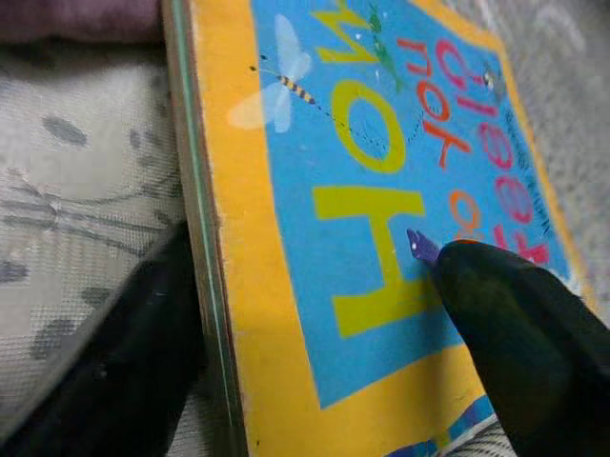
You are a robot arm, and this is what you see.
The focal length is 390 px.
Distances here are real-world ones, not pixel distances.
- the spot at <201, 162> to the spot at <522, 112> straight line: 20.1 cm
- the spot at <201, 162> or the spot at <522, 112> in front: the spot at <201, 162>
- camera distance the spot at <418, 80> minus the spot at <293, 264>: 6.1 cm
- the spot at <44, 233>/the spot at <508, 191> farther from lens: the spot at <508, 191>
- sensor-to-spot at <338, 391> distance: 8.2 cm
